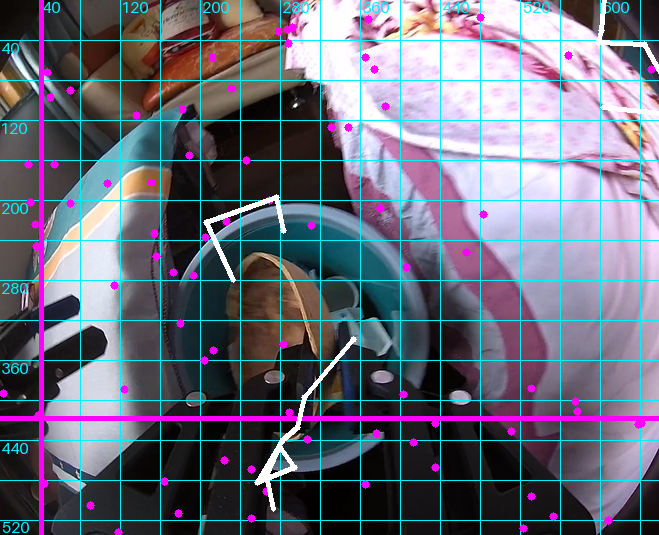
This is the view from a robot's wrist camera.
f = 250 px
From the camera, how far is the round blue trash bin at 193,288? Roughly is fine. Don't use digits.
Two hundred twenty-nine millimetres

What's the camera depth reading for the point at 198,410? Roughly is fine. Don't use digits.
Fifty-nine millimetres

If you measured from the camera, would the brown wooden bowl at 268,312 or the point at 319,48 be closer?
The brown wooden bowl at 268,312

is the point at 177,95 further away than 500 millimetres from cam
Yes

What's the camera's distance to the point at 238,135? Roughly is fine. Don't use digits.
One thousand fourteen millimetres

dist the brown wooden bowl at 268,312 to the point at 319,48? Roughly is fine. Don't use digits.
Three hundred ninety-seven millimetres

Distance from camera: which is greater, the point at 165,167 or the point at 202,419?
The point at 165,167

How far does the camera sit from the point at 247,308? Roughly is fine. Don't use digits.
One hundred fifty-two millimetres

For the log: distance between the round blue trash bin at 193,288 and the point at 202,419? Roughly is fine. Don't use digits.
One hundred ninety-nine millimetres

